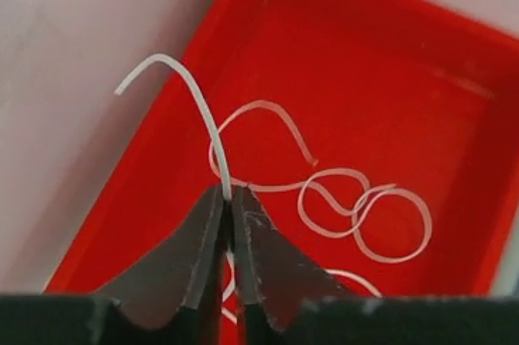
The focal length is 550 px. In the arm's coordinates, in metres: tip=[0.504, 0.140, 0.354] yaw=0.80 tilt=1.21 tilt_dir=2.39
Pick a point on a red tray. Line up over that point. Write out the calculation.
Red tray: at (401, 90)
Spot straight below the gripper: (234, 290)
Gap right in the image ~ 0.156 m
Gap up in the image ~ 0.175 m
Image right, in the arm's axes = (cos(yaw), sin(yaw)) = (cos(0.80), sin(0.80)) = (0.697, 0.717)
Image up, in the arm's axes = (-sin(yaw), cos(yaw)) = (-0.717, 0.697)
Move = gap right * image right + gap up * image up = 0.156 * (0.697, 0.717) + 0.175 * (-0.717, 0.697) = (-0.017, 0.234) m
Target = tip + move = (0.504, 0.140) + (-0.017, 0.234) = (0.487, 0.374) m
Distance to move = sqrt((-0.017)**2 + 0.234**2) = 0.235 m
Already lined up (within 0.02 m)? 0.235 >= 0.02, so no
